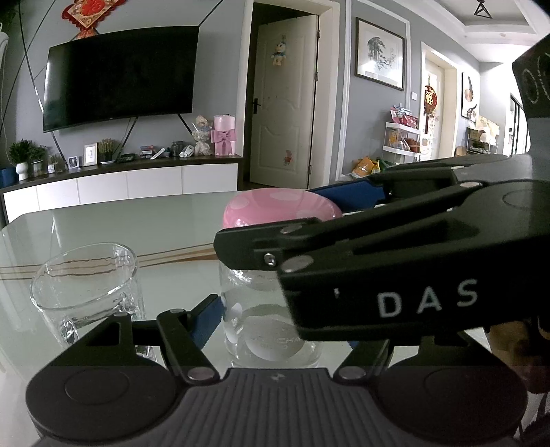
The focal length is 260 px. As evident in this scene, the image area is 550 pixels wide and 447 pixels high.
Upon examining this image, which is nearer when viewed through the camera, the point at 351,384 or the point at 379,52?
the point at 351,384

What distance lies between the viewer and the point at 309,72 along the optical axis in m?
2.061

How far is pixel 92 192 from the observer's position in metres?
1.296

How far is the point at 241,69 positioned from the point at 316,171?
45.81 inches

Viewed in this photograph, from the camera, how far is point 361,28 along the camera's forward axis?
5.844 feet

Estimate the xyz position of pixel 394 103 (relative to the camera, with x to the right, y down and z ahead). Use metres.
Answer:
(1.220, -1.361, 2.257)

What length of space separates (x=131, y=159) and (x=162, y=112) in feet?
1.251

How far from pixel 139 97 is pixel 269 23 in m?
1.730

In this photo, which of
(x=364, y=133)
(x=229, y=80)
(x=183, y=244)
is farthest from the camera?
(x=364, y=133)

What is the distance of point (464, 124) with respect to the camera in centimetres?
278.8

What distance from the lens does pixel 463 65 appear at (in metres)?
2.408

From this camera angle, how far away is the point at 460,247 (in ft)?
0.132

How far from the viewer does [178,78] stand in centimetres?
144.3

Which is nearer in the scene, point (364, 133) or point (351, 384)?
point (351, 384)

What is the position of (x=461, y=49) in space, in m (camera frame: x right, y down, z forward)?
(2.695, -2.703, 2.308)

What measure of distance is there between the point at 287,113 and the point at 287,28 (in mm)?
958

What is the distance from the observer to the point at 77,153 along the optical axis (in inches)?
55.58

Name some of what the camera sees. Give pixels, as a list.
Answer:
- empty drinking glass (89,285)
- glass table (155,227)
- clear glass bottle (272,330)
